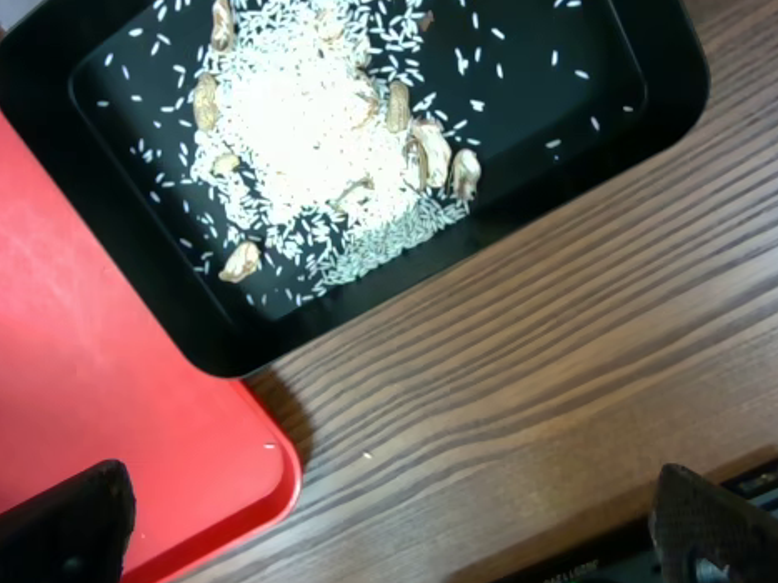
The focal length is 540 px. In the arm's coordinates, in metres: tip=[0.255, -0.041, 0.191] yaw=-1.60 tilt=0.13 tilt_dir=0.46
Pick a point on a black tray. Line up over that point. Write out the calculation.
Black tray: at (623, 114)
Spot straight below the gripper: (416, 240)
Error right in the image ≈ 0.097 m
Error up in the image ≈ 0.064 m
Image right, in the arm's axes = (cos(yaw), sin(yaw)) = (cos(-1.60), sin(-1.60)) = (-0.029, -1.000)
Image up, in the arm's axes = (-sin(yaw), cos(yaw)) = (1.000, -0.029)
Move = error right · image right + error up · image up = 0.097 · (-0.029, -1.000) + 0.064 · (1.000, -0.029) = (0.061, -0.099) m
New position = tip + move = (0.255, -0.041) + (0.061, -0.099) = (0.316, -0.140) m
Distance to move = √(0.061² + (-0.099)²) = 0.116 m
Lined up to begin with (within 0.02 m)? 0.116 ≥ 0.02, so no
